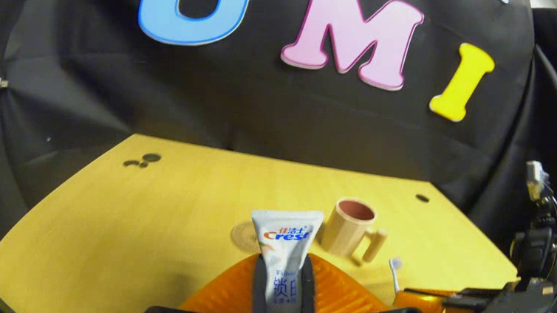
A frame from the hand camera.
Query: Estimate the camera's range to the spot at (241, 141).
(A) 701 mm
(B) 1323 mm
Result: A
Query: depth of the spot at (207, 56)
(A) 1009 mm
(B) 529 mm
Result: B
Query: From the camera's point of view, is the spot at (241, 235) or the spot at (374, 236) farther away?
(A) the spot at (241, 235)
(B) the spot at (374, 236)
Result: A
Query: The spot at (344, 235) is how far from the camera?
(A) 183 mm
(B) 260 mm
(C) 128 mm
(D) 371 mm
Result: D
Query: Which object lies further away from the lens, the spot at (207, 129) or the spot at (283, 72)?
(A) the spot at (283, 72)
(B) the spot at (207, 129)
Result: B
